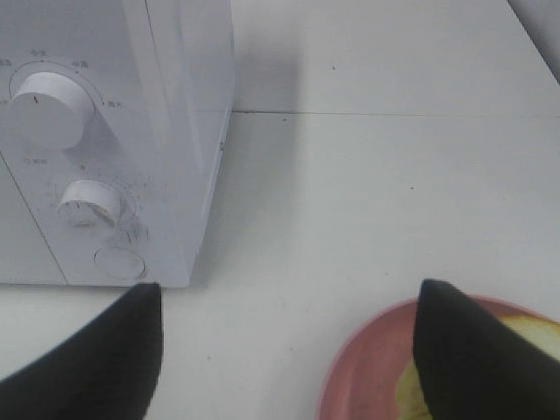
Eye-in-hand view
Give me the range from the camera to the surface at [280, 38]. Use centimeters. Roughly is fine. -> 69cm
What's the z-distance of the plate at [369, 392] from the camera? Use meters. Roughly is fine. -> 0.34m
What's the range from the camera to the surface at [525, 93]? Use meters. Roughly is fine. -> 0.59m
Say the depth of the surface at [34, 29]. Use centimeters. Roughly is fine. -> 24cm
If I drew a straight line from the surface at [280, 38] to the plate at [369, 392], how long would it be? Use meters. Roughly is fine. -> 0.51m
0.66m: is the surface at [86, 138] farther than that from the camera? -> no
